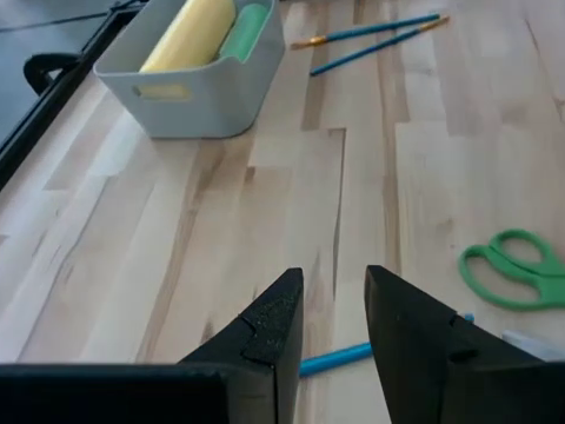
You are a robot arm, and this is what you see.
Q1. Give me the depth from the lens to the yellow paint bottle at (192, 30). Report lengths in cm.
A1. 36.6

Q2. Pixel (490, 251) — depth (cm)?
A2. 24.1

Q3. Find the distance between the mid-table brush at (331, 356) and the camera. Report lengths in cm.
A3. 22.6

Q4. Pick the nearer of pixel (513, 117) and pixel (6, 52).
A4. pixel (513, 117)

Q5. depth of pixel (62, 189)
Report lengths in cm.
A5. 39.0

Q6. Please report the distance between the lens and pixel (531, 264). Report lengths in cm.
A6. 23.0

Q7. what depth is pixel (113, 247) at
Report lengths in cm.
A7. 32.6

